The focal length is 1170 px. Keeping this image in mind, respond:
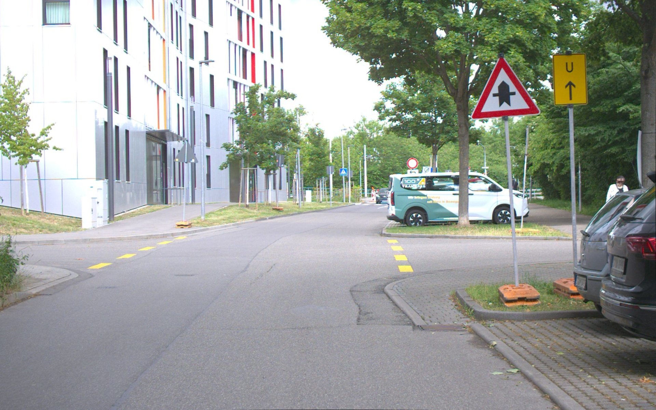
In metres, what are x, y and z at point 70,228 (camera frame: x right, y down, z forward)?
(-8.17, 0.87, 37.43)

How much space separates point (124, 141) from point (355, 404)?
35.9 metres

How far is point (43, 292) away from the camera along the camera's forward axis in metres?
16.5

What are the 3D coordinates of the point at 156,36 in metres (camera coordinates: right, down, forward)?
(-8.31, -8.02, 57.51)

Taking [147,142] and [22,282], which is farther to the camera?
[147,142]

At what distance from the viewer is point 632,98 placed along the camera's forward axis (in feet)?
125

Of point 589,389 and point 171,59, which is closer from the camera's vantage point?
point 589,389

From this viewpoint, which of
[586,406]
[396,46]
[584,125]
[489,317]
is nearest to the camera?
[586,406]

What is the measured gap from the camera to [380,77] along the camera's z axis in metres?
37.9

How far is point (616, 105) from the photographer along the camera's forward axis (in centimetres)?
3817

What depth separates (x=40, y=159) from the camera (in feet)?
133

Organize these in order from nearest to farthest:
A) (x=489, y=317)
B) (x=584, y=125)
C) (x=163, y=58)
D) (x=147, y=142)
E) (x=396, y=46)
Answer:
(x=489, y=317) → (x=396, y=46) → (x=584, y=125) → (x=147, y=142) → (x=163, y=58)

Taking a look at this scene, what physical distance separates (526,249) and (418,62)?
37.7 feet

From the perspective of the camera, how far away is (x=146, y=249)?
28604mm

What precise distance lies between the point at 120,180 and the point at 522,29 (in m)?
19.6

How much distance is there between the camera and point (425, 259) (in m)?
24.5

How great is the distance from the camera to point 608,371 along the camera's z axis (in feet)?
31.5

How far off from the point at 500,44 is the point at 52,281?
60.7 feet

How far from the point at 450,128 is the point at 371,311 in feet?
158

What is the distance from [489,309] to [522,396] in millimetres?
5060

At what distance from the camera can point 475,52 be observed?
32.5 m

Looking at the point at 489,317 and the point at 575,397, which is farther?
the point at 489,317

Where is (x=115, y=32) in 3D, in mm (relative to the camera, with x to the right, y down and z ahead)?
(-8105, -6470, 45205)
